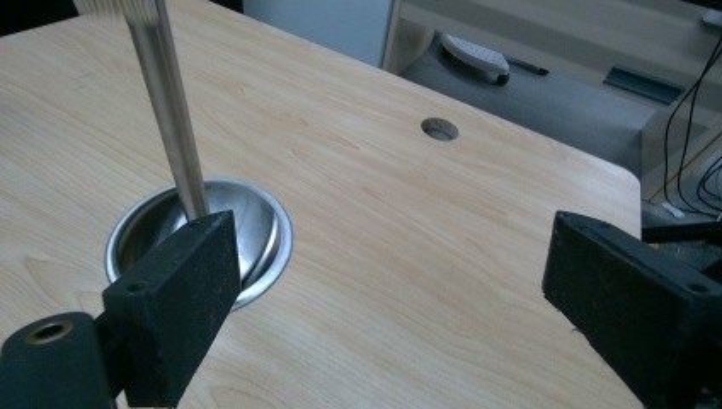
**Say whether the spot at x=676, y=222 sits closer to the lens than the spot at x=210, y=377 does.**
No.

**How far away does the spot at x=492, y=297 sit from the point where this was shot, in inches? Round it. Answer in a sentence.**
The camera sees the spot at x=492, y=297 at a depth of 12 inches.

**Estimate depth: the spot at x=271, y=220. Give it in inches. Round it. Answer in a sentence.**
Looking through the camera, the spot at x=271, y=220 is about 13 inches away.

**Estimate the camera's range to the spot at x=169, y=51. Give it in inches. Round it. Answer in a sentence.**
The spot at x=169, y=51 lies at roughly 8 inches from the camera.

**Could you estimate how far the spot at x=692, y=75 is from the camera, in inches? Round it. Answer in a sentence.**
The range from the camera to the spot at x=692, y=75 is 47 inches.

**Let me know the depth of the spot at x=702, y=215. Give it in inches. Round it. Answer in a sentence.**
The spot at x=702, y=215 is at a depth of 58 inches.

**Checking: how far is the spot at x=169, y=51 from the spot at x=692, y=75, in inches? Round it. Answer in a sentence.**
From the spot at x=169, y=51 to the spot at x=692, y=75 it is 62 inches.

